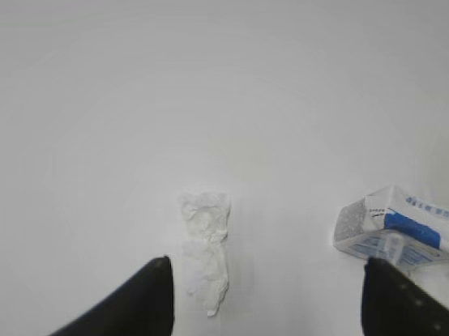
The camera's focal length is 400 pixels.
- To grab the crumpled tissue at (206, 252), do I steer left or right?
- Left
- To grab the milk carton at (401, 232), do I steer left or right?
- Right
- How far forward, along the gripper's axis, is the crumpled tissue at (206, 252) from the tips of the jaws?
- Approx. 19.6 cm
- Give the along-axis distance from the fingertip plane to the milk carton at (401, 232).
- Approx. 14.4 cm
